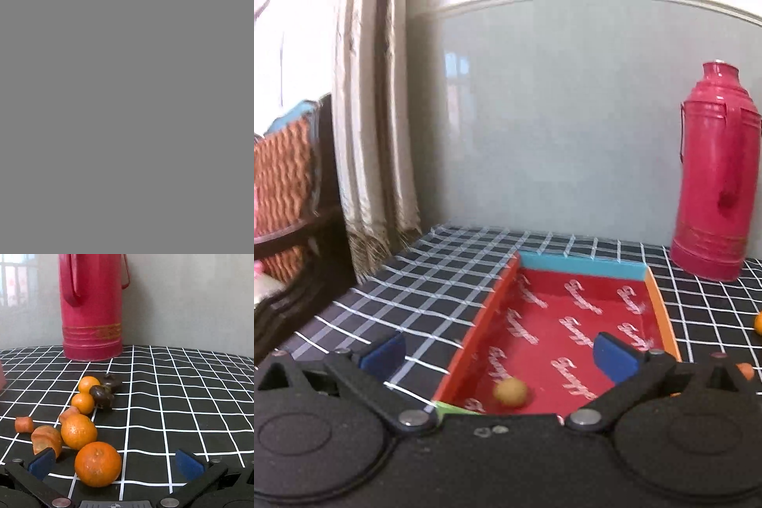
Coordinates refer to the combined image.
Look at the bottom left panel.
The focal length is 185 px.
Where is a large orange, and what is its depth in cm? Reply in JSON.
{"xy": [98, 464], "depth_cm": 14.5}
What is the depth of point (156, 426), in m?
0.226
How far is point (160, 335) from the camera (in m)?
0.484
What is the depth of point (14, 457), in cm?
18.3
